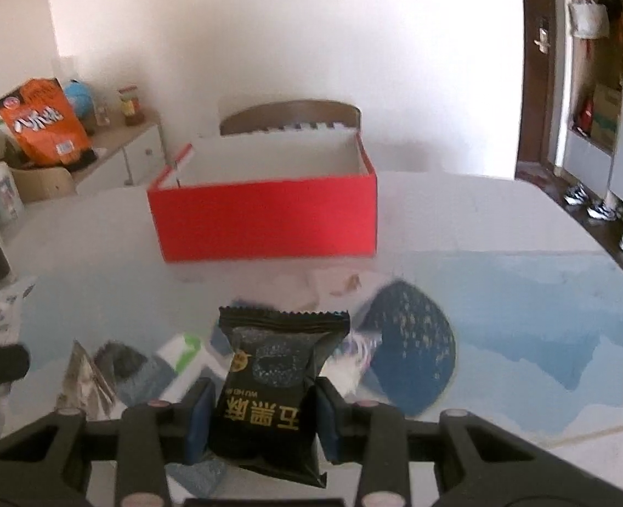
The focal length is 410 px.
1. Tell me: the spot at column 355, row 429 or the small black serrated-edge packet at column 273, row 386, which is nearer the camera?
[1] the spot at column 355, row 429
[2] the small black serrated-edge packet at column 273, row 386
1
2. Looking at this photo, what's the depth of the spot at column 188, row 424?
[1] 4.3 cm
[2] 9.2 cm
2
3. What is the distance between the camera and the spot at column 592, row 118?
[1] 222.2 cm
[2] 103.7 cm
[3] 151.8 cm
1
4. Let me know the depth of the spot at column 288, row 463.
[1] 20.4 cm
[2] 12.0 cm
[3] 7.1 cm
2
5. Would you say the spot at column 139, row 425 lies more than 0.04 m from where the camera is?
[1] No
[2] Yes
2
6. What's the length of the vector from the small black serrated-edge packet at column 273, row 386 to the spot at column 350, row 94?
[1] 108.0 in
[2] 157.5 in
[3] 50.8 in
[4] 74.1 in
3
